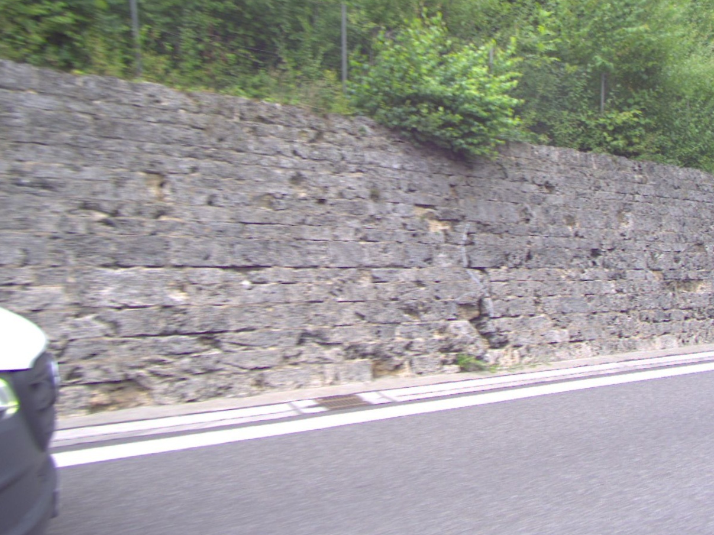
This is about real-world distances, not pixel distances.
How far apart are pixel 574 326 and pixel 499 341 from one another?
1442 millimetres

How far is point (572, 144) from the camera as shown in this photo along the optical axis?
9.76m

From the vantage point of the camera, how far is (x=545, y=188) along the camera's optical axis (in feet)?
29.1

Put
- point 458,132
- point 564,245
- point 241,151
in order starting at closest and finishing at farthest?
point 241,151, point 458,132, point 564,245

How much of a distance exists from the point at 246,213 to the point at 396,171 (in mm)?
2148

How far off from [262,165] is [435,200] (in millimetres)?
2386

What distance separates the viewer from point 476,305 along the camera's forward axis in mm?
7739

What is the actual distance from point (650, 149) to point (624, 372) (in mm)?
5670

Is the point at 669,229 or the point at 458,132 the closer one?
the point at 458,132

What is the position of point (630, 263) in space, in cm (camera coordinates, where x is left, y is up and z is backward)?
(-449, 6, -944)

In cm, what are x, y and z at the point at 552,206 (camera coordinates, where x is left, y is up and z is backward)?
(-295, 89, -874)

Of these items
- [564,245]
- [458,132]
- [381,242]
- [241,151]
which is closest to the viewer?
[241,151]

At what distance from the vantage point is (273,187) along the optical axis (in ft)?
21.5

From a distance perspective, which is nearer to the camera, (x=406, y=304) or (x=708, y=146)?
(x=406, y=304)

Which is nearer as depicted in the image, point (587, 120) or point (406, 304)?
point (406, 304)

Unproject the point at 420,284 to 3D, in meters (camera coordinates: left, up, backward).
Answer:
(-0.79, -0.20, -7.25)

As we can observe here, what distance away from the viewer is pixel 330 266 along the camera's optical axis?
261 inches

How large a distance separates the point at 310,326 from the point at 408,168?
8.20 feet

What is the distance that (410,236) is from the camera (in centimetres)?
733

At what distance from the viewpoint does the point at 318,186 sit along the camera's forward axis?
6.85m

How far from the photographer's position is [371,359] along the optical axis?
6.74 m

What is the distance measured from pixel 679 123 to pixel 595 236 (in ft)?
13.3

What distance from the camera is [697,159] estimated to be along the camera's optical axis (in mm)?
11655
